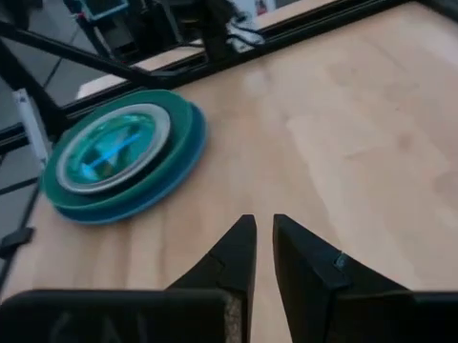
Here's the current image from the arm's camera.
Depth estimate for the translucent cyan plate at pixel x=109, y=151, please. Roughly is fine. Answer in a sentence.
The translucent cyan plate at pixel x=109, y=151 lies at roughly 0.47 meters from the camera.

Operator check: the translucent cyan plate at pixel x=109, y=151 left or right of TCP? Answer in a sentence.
With respect to the fingers, the translucent cyan plate at pixel x=109, y=151 is located on the left.

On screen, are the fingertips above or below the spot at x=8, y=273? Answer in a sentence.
The fingertips appear above the spot at x=8, y=273 in the shot.

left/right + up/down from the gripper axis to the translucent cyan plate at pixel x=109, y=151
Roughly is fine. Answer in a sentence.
In the gripper's own frame, pointing the fingers straight at the translucent cyan plate at pixel x=109, y=151 calls for a shift of 0.20 meters to the left and 0.08 meters down.

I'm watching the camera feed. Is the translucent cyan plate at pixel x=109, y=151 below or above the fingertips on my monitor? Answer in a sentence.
The translucent cyan plate at pixel x=109, y=151 appears above the fingertips in the picture.

